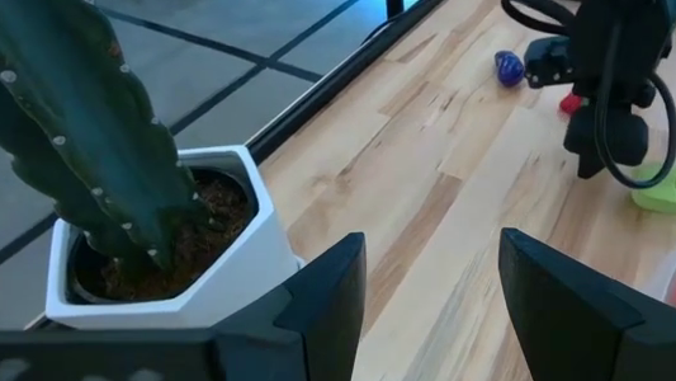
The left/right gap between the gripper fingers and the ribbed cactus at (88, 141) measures 147 millimetres left.
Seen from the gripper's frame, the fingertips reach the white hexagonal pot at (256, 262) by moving 97 millimetres left, 85 millimetres down and 130 millimetres forward.
